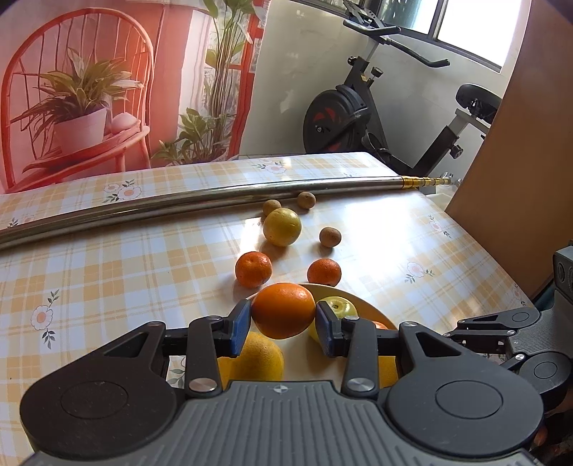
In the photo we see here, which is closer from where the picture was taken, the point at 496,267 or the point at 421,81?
the point at 496,267

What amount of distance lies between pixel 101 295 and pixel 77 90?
0.468 metres

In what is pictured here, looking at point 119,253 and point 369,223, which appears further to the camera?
point 369,223

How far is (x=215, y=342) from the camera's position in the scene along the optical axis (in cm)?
9.7

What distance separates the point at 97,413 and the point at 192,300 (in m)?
0.217

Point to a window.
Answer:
(472,25)

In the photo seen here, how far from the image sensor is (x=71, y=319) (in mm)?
196

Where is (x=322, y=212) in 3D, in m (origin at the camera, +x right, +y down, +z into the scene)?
(0.065, -0.048, 0.411)

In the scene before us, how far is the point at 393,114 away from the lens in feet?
3.974

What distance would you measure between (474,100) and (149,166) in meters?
1.019

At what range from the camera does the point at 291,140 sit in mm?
1588

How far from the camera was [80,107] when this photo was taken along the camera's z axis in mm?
396

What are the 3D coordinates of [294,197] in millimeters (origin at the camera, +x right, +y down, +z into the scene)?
(21, -72, 413)

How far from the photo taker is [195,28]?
533mm

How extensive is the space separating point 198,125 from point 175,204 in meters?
0.606

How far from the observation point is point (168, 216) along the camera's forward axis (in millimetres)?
333

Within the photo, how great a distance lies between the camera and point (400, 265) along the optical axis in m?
0.358

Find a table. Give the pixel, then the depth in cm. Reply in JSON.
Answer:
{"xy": [107, 251], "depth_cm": 26.8}

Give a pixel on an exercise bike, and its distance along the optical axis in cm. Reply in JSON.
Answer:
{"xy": [358, 118], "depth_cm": 108.1}

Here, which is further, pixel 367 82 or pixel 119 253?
pixel 367 82
